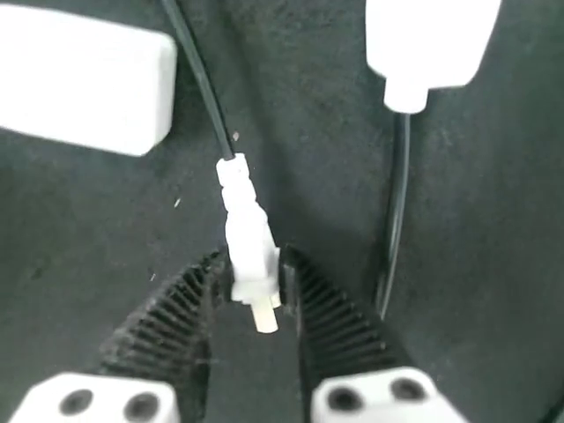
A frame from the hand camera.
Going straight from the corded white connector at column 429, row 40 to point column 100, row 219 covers 11 centimetres.
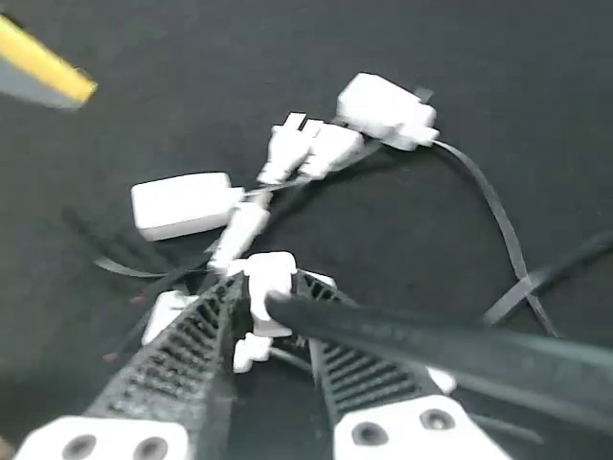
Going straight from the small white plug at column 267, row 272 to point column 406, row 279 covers 13 centimetres.
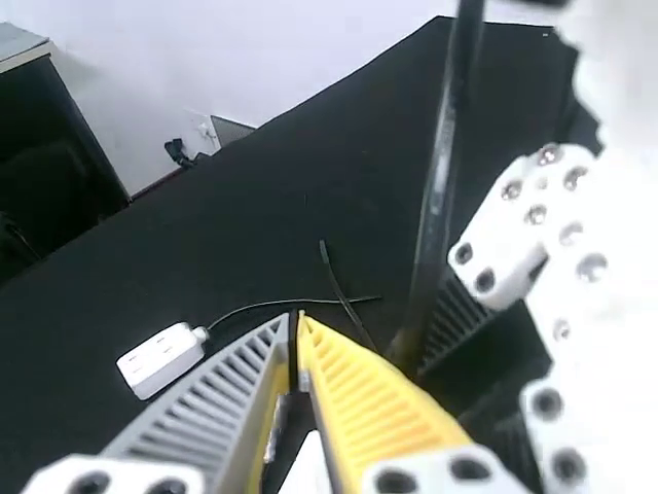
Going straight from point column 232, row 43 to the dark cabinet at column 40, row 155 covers 45 centimetres.
